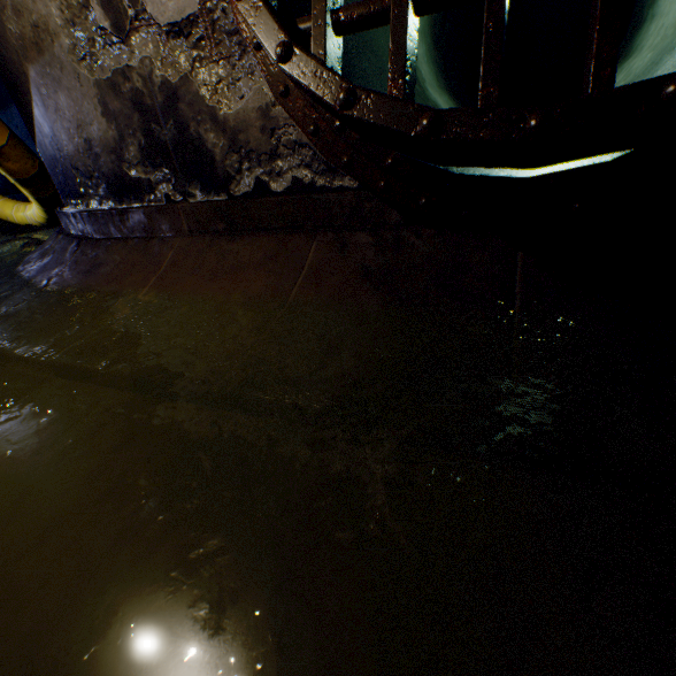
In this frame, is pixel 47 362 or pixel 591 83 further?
pixel 47 362

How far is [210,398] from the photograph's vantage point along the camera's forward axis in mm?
1753

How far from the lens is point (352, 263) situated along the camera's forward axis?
89.4 inches

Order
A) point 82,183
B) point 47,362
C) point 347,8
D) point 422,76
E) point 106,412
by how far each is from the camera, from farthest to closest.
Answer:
point 422,76
point 82,183
point 47,362
point 106,412
point 347,8

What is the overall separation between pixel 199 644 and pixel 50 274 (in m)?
3.62

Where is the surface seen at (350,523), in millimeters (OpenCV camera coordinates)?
(41, 587, 1166)

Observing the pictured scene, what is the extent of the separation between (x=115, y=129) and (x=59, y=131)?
0.67m

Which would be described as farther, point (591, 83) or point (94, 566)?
point (94, 566)

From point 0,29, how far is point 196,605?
4389mm

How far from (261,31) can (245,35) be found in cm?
85

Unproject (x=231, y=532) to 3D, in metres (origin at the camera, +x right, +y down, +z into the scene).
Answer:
(-0.34, 0.63, 1.20)

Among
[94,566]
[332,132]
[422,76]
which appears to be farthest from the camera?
[422,76]

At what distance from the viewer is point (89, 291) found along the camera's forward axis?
117 inches

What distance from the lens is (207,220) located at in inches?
116

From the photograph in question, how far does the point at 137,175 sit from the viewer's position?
10.2 ft

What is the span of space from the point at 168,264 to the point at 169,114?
1085 mm

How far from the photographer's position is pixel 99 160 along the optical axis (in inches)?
126

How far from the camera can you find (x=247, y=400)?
165 centimetres

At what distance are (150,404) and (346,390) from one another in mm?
1055

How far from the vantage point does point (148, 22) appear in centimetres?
243

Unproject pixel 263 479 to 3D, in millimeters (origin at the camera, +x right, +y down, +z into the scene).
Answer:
(-270, 523, 1368)

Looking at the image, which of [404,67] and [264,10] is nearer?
[404,67]

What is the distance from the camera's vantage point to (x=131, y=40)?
2.54 m
